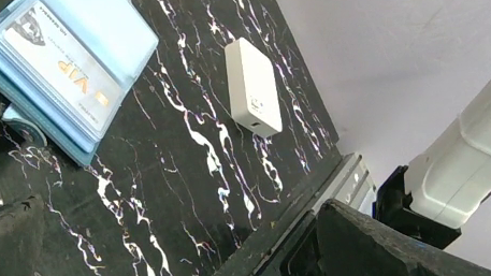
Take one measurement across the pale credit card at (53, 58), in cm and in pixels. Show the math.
Actual size ≈ 8.8 cm
Opposite edges: (15, 18), (109, 117)
Size in pixels = √((109 - 15)² + (117 - 18)²) = 137 px
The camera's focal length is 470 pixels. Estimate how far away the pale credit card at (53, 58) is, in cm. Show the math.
Depth = focal length · actual size / size in pixels = 470 · 8.8 / 137 = 30.2 cm
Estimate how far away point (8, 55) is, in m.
0.28
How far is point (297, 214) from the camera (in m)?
0.54
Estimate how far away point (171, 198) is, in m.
0.38
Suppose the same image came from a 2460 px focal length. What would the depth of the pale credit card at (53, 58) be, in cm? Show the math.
Depth = focal length · actual size / size in pixels = 2460 · 8.8 / 137 = 158.0 cm
